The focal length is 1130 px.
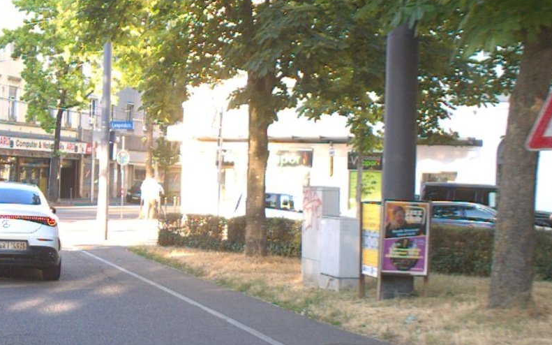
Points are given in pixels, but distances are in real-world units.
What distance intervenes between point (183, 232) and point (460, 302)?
1418 cm

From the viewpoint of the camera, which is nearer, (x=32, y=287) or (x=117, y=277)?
(x=32, y=287)

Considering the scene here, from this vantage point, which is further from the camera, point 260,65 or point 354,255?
point 260,65

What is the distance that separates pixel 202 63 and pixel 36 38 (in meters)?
50.8

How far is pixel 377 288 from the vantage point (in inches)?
593

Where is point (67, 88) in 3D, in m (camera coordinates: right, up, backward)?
(-13.81, 5.33, -73.89)

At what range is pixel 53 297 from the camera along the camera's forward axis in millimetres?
14404

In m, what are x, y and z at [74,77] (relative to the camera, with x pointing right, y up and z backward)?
(-13.13, 5.94, -72.80)

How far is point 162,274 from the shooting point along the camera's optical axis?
18945mm

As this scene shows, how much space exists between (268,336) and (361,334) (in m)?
1.03

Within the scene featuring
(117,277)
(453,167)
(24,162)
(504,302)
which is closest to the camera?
(504,302)

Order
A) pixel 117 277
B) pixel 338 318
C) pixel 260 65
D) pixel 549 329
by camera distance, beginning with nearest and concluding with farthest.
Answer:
pixel 549 329
pixel 338 318
pixel 260 65
pixel 117 277

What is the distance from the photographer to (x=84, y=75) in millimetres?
73492

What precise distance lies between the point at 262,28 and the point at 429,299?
675 centimetres

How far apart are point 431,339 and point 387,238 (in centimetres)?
303

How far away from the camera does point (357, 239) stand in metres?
15.5

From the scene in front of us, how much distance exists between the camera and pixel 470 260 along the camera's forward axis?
1937 centimetres

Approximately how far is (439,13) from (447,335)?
3272 millimetres

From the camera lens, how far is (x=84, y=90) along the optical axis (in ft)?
234

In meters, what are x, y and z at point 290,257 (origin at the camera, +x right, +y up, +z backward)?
(0.26, -1.49, -20.87)

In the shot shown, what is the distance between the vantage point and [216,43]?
21941 millimetres

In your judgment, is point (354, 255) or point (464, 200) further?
point (464, 200)

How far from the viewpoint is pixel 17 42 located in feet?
228
